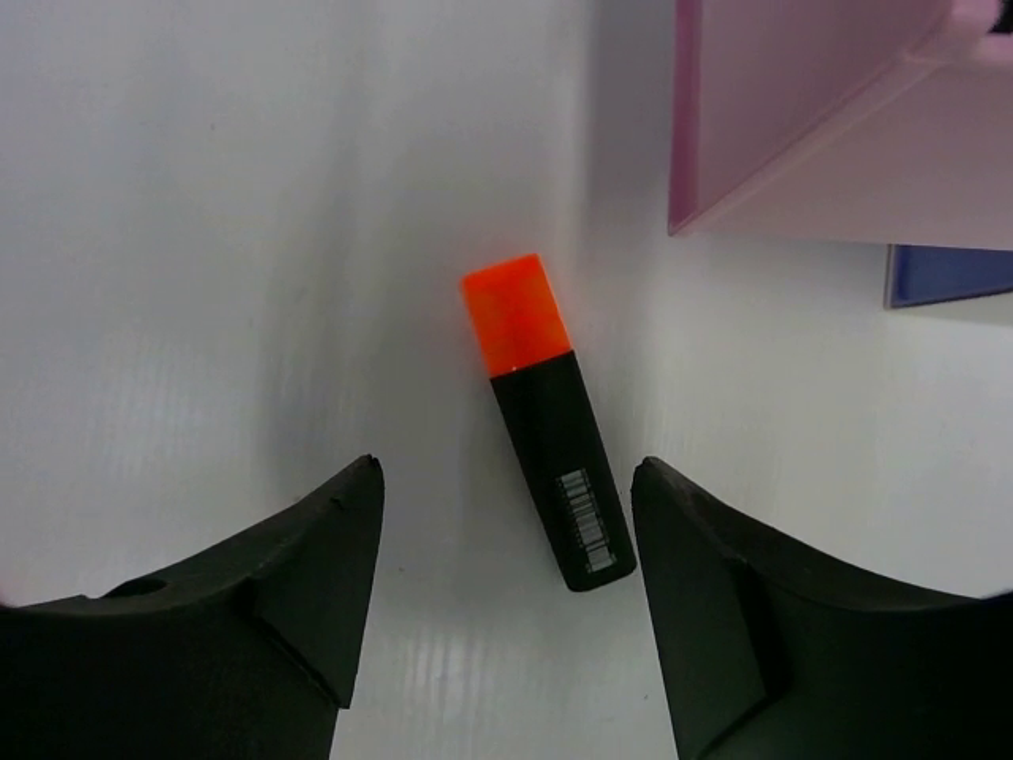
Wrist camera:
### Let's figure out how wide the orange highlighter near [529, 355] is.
around 26 mm

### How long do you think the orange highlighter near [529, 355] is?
around 104 mm

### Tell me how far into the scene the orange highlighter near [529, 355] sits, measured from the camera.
around 187 mm

